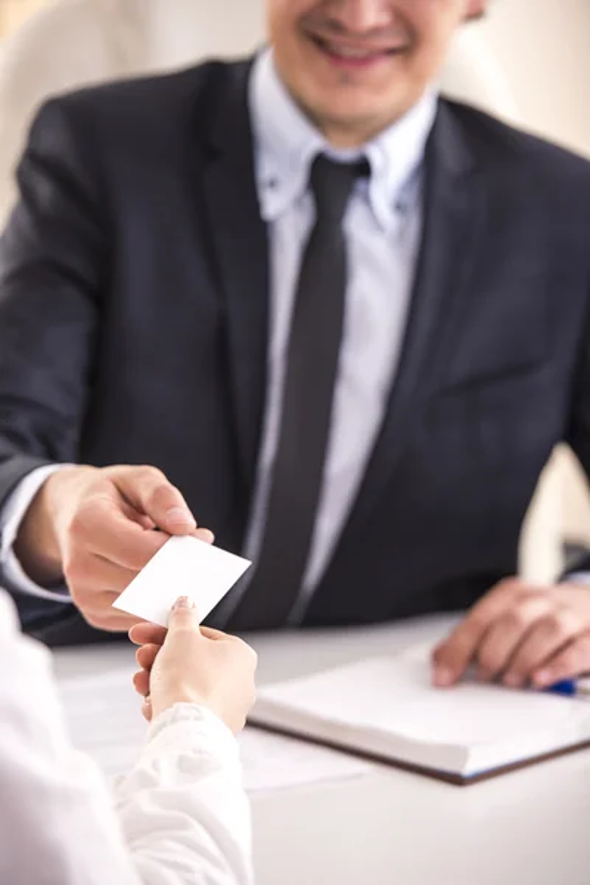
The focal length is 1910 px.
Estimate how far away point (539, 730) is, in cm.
134.7
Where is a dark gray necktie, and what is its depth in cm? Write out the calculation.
Pixel: (304, 407)
Edges: (269, 629), (339, 164)
Apparent size = √((339 − 269)² + (629 − 164)²) = 470 px
True size ≈ 44.8 cm
Distance from the camera = focal length × true size / apparent size = 1910 × 44.8 / 470 = 182.1 cm
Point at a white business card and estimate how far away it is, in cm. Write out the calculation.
Pixel: (182, 580)
Edges: (114, 606), (247, 559)
Apparent size = √((247 − 114)² + (606 − 559)²) = 141 px
True size ≈ 8.5 cm
Distance from the camera = focal length × true size / apparent size = 1910 × 8.5 / 141 = 115.1 cm
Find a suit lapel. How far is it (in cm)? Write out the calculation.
Pixel: (429, 297)
Edges: (350, 540), (447, 106)
Apparent size = √((447 − 350)² + (540 − 106)²) = 445 px
True size ≈ 43.1 cm
Distance from the camera = focal length × true size / apparent size = 1910 × 43.1 / 445 = 185.0 cm
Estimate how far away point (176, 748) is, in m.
1.07
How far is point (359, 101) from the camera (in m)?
1.87
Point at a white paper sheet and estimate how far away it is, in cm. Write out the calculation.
Pixel: (127, 732)
Edges: (65, 708), (366, 773)
Apparent size = √((366 − 65)² + (773 − 708)²) = 308 px
True size ≈ 21.7 cm
Distance from the camera = focal length × true size / apparent size = 1910 × 21.7 / 308 = 134.6 cm
